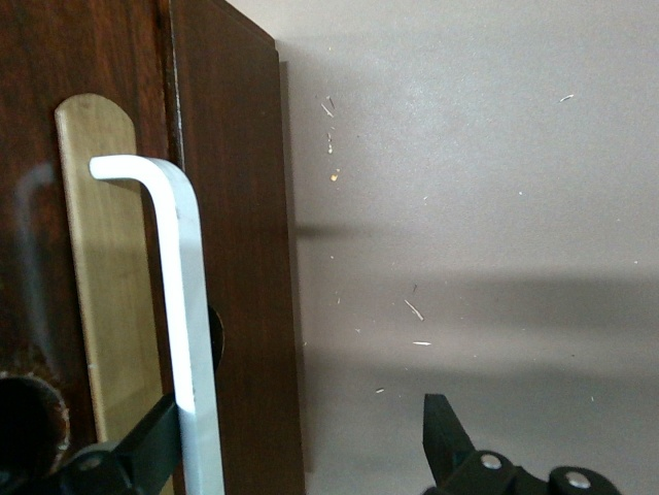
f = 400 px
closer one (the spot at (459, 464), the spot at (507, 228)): spot at (459, 464)
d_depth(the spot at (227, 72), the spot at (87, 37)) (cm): 7.0
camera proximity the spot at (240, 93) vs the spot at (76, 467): spot at (76, 467)
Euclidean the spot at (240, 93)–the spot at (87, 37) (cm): 8.9
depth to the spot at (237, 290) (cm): 21.3
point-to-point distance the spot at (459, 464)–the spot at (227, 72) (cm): 20.0
